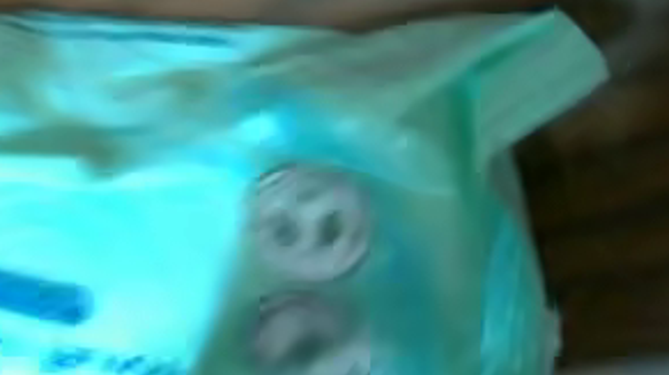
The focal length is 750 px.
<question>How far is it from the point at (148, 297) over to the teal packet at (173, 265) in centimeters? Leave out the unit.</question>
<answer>0.6</answer>
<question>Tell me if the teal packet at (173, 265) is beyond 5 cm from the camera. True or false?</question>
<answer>True.</answer>
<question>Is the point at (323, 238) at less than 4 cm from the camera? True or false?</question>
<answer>False.</answer>
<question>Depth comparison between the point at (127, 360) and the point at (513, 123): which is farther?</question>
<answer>point at (127, 360)</answer>
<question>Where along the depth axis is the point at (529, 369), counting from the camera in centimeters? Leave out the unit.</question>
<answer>8.4</answer>
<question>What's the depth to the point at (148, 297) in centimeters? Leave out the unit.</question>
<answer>9.8</answer>
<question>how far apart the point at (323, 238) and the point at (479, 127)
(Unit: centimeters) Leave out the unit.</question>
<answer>2.0</answer>
